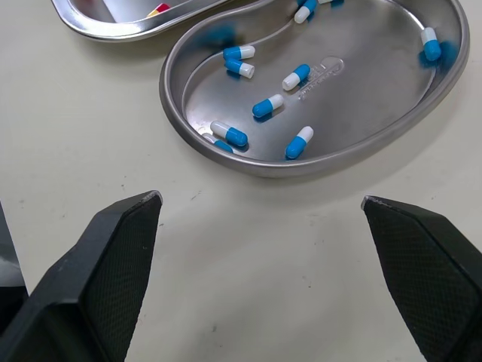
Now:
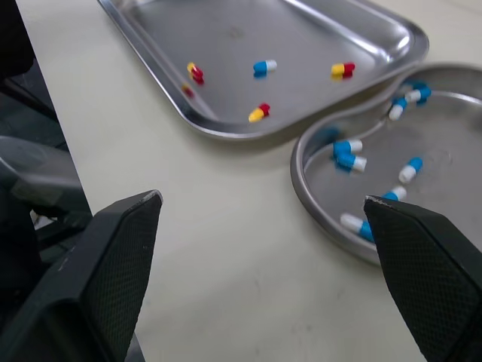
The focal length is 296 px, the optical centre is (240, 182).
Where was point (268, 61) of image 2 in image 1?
out of view
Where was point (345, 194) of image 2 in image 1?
[226, 101]
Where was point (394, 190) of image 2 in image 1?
[272, 97]
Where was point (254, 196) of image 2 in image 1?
[140, 102]
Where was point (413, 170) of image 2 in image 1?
[297, 76]
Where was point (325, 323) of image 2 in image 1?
[179, 215]
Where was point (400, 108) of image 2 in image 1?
[306, 9]
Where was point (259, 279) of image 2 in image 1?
[130, 178]
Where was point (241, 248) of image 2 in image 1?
[119, 151]
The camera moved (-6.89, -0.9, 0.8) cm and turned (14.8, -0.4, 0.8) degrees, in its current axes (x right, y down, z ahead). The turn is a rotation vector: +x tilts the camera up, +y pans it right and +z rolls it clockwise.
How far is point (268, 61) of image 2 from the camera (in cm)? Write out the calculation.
Match in image 1: out of view, so can't triangulate
Estimated depth: about 25.3 cm
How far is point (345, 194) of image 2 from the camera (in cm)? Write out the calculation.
Match in image 1: (226, 101)
Lens distortion: small
Without the rotation = (226, 101) rotated by (-14.8, 0.4, -0.8) degrees = (228, 180)
Parallax in x = 228 - 345 = -117 px
Pixels from centre = 228 - 240 = -12 px
Depth = (focal length * move right - pixels from centre * move ahead) / parallax = (296 * (-6.89) - (-12) * 0.8) / (-117) = (-2039.44 - (-9.6)) / (-117) = -2029.84 / (-117) = 17.3 cm
